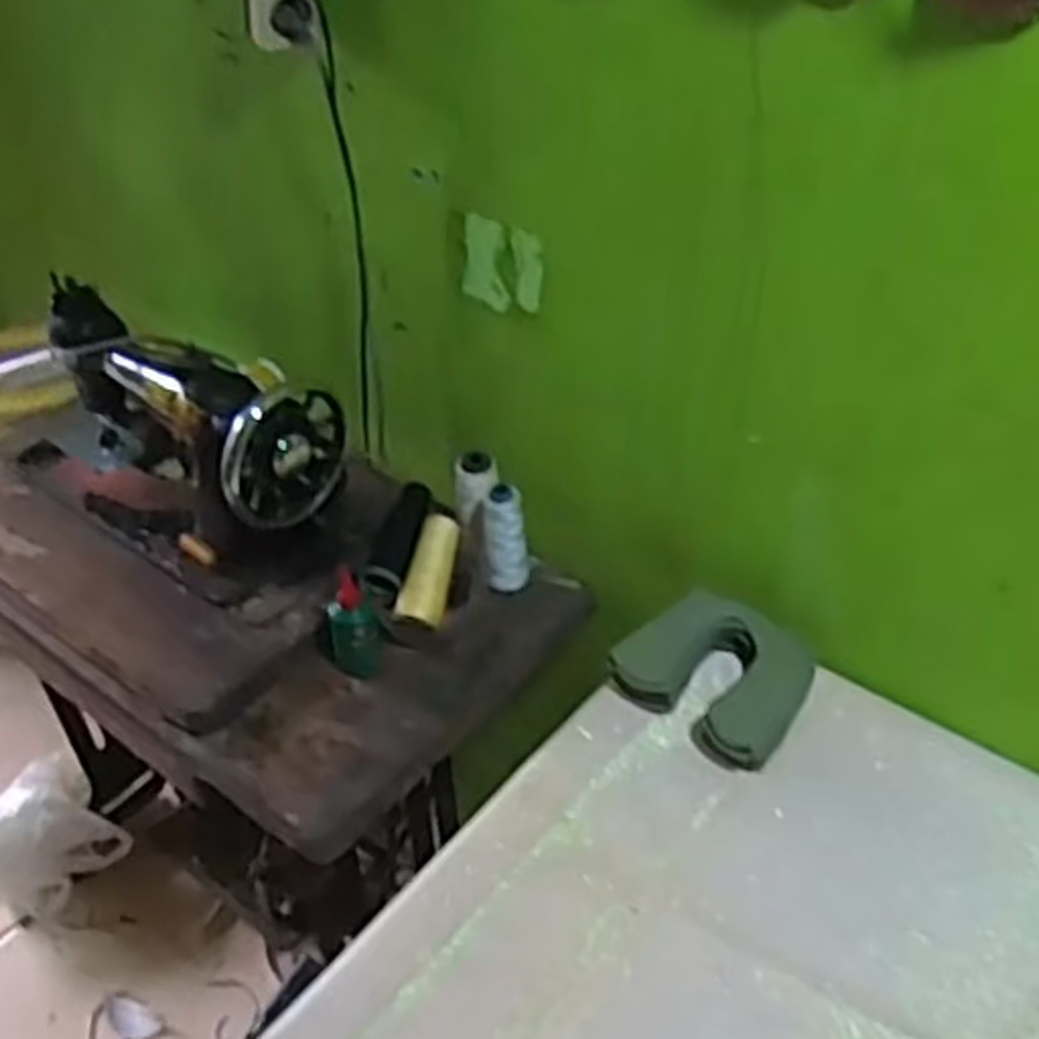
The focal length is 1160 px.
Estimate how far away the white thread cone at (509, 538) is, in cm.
112.7
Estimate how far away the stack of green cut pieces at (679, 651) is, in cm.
102.5
